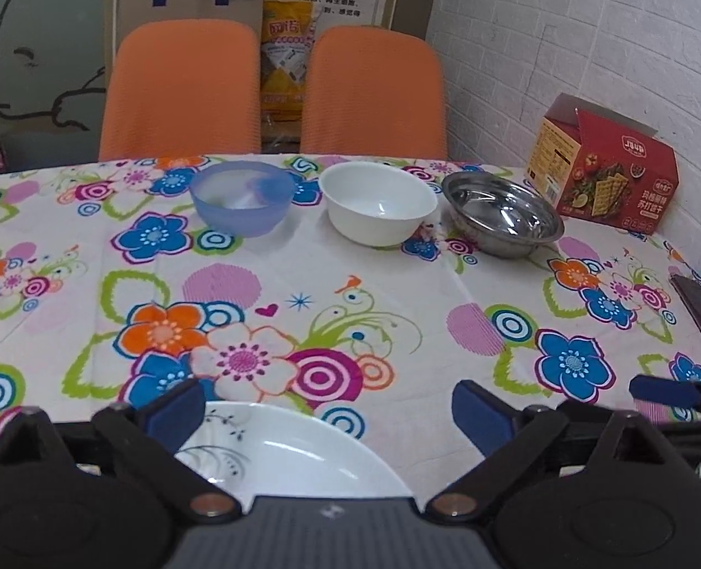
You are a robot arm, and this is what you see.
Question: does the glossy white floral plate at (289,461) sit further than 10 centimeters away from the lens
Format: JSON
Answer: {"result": true}

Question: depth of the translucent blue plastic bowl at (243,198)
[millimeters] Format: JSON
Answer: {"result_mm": 422}

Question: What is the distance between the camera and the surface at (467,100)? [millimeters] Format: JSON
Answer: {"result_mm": 1097}

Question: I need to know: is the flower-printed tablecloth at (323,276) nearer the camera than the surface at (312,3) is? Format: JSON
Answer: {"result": true}

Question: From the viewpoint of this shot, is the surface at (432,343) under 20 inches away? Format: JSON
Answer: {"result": true}

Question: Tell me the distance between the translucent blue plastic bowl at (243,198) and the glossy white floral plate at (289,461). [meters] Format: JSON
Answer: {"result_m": 0.308}

